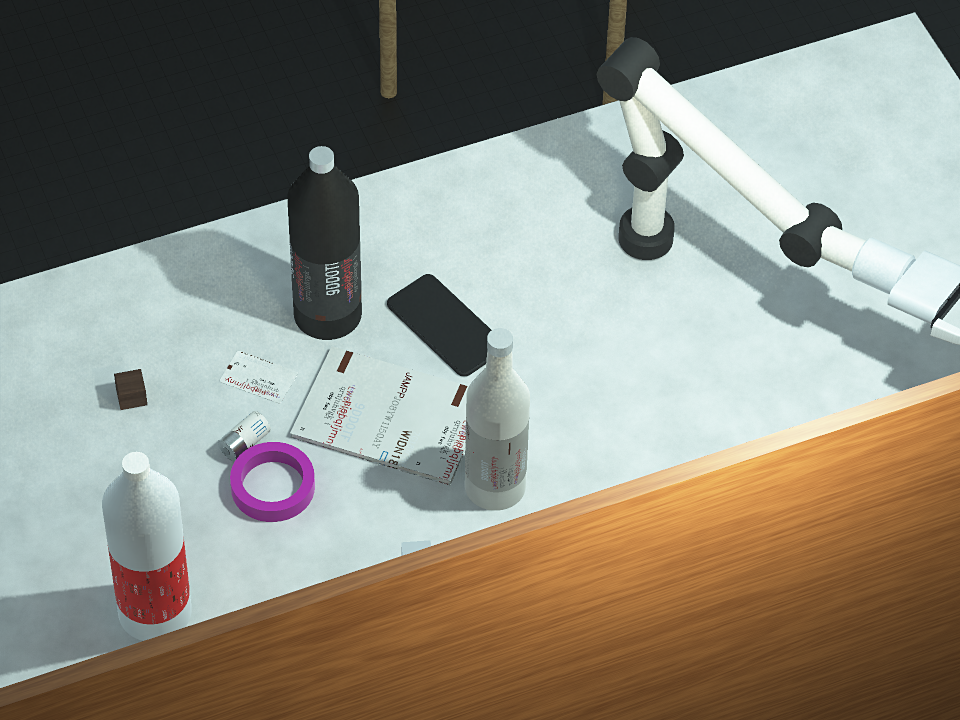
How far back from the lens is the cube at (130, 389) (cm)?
383
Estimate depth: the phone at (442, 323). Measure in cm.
393
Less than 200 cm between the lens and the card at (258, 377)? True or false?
False.
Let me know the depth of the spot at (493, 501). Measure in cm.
375
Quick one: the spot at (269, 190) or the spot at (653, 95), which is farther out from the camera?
spot at (269, 190)
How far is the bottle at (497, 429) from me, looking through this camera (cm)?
363
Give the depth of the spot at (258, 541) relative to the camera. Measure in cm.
374
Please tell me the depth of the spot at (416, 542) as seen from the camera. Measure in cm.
370
